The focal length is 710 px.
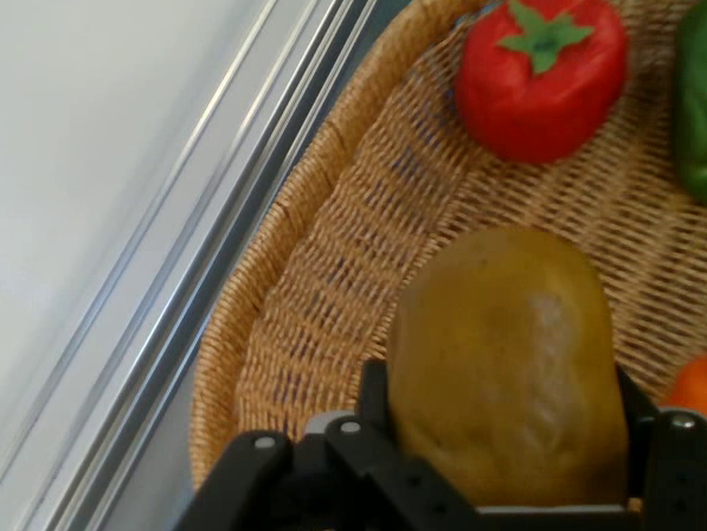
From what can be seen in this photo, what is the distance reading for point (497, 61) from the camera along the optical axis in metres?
0.308

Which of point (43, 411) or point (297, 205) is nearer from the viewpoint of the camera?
point (297, 205)

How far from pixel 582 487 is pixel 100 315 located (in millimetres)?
351

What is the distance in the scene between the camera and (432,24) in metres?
0.337

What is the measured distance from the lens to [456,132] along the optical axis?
0.369 meters

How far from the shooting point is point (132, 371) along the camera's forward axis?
413 millimetres

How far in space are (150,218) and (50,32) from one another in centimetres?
12.4

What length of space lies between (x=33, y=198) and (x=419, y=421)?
1.197ft

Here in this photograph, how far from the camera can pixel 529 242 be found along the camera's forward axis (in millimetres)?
156

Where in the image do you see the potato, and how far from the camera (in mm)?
(512, 358), 140 mm

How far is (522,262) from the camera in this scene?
150 mm

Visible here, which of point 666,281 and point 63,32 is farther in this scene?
point 63,32

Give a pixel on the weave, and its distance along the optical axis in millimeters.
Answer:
(329, 295), 344 millimeters

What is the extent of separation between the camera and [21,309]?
0.431 metres

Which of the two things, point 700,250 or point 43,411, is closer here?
point 700,250

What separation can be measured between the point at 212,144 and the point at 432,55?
0.167 m

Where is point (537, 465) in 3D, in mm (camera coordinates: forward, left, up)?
(135, -34, -38)

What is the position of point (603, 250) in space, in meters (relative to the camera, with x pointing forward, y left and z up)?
(0.338, -0.117, 0.007)

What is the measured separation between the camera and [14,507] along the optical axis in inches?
15.61
